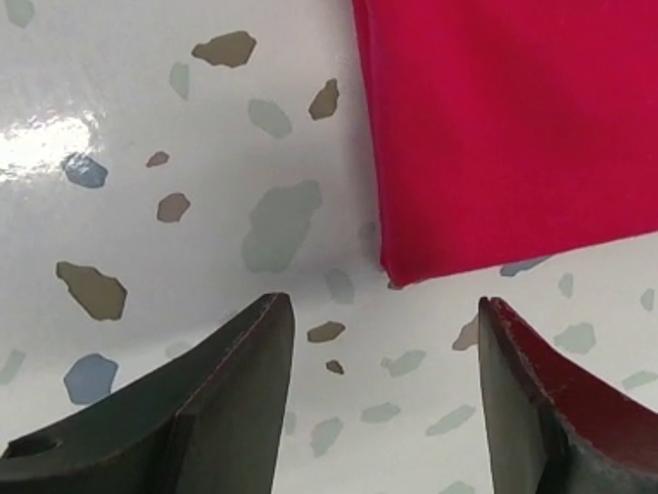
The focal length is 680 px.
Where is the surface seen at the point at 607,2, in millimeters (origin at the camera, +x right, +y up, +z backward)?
(67, 59, -151)

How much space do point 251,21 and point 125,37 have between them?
0.03 meters

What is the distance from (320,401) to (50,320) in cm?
7.4

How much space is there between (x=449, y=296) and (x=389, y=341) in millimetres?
21

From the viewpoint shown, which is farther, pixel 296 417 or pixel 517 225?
pixel 296 417

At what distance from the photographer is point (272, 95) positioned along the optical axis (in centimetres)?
15.6

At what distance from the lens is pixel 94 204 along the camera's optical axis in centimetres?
16.1

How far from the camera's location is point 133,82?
0.15m

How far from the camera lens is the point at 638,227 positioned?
0.18 m

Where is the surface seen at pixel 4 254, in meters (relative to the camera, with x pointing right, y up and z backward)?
(-0.073, -0.001, -0.164)

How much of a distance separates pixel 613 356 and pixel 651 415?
0.14 meters

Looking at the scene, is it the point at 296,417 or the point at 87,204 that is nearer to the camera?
the point at 87,204

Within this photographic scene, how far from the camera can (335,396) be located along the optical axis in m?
0.20

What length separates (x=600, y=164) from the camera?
0.17 m

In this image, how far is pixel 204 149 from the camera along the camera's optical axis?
15.9 cm

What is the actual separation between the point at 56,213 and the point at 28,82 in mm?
30

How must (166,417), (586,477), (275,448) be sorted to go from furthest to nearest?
(275,448)
(166,417)
(586,477)

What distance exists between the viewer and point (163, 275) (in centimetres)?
17.2

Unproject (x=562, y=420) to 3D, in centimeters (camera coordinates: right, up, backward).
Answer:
(2.8, -2.1, -7.9)

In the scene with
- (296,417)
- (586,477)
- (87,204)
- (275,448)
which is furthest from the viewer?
(296,417)

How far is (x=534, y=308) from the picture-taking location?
19.6cm

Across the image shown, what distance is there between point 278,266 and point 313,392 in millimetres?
42

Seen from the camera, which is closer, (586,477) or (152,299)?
(586,477)
